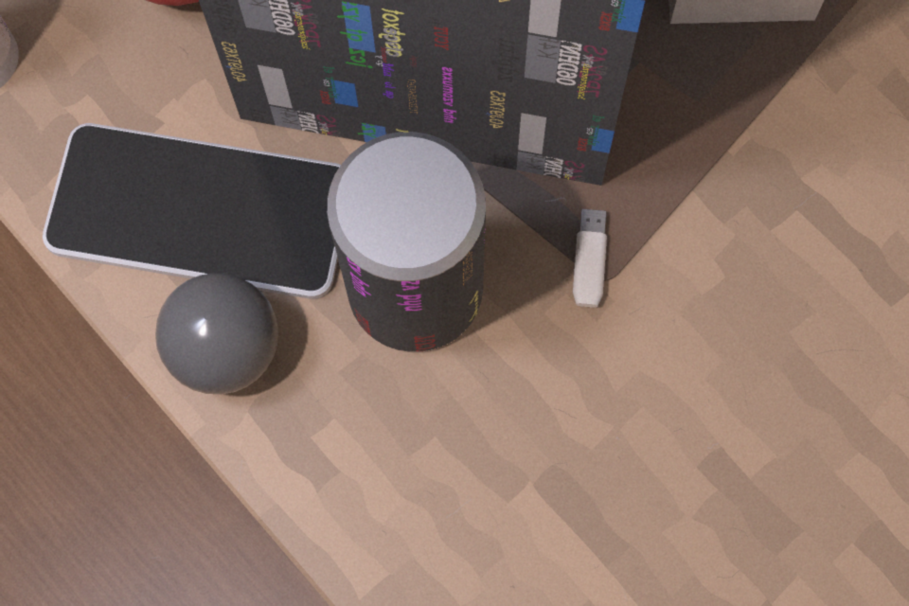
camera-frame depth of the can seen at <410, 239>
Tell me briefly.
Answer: Around 62.3 cm.
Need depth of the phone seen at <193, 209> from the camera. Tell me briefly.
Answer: Looks like 74.9 cm.
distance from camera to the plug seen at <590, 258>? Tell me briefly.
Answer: Roughly 73.8 cm from the viewpoint.
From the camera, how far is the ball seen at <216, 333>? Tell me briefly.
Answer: 68.1 cm from the camera.
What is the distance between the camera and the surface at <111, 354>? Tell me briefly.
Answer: It's about 167.0 cm away.
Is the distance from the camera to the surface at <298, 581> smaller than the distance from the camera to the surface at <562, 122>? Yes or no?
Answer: no
